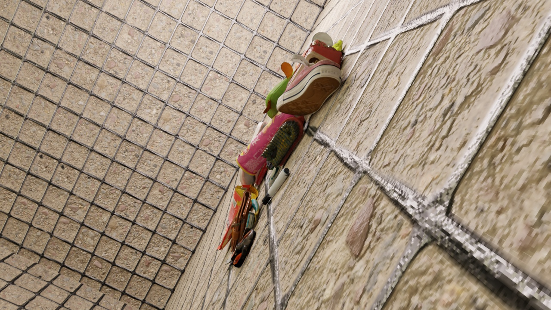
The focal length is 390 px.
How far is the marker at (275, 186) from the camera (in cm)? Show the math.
Opposite edges: (288, 168), (262, 204)
Actual size across the view ≈ 10.1 cm
Size in the image = √((288 − 262)² + (204 − 168)²) = 44 px
Distance = focal length × actual size / size in the image = 390 × 10.1 / 44 = 89.5 cm
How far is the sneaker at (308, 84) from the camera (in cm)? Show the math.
Opposite edges: (330, 59), (293, 115)
Actual size across the view ≈ 15.0 cm
Size in the image = √((330 − 293)² + (115 − 59)²) = 67 px
Distance = focal length × actual size / size in the image = 390 × 15.0 / 67 = 87.3 cm
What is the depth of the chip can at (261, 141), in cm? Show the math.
Opposite edges: (244, 171), (302, 116)
Actual size across the view ≈ 21.8 cm
Size in the image = √((302 − 244)² + (171 − 116)²) = 80 px
Distance = focal length × actual size / size in the image = 390 × 21.8 / 80 = 106.3 cm
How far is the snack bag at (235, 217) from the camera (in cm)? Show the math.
Opposite edges: (251, 185), (232, 250)
Actual size across the view ≈ 21.3 cm
Size in the image = √((251 − 232)² + (250 − 185)²) = 68 px
Distance = focal length × actual size / size in the image = 390 × 21.3 / 68 = 122.2 cm
